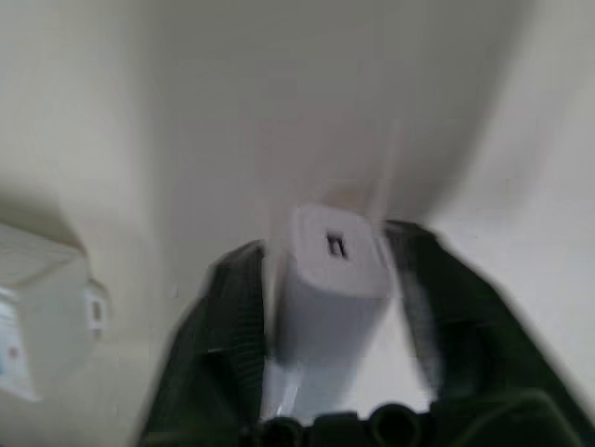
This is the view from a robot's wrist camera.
In terms of distance from the camera, does the spot at pixel <165, 123> exceed the spot at pixel <536, 116>? Return JSON.
Answer:
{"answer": true}
Is the white charger at pixel <330, 278> or the spot at pixel <91, 251> the nearer one? Return JSON.
Answer:
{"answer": "white charger at pixel <330, 278>"}
In three-dimensional space, how far apart are the spot at pixel <536, 116> and the white charger at pixel <330, 278>, in inches? Return JSON.
Answer:
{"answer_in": 2.3}
From the camera's point of view, is the spot at pixel <99, 100> or the spot at pixel <532, 129> farther away? Return JSON.
Answer:
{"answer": "spot at pixel <99, 100>"}
i need the depth for the spot at pixel <359, 217>
I need it in inches. Return JSON.
Answer:
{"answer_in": 3.9}
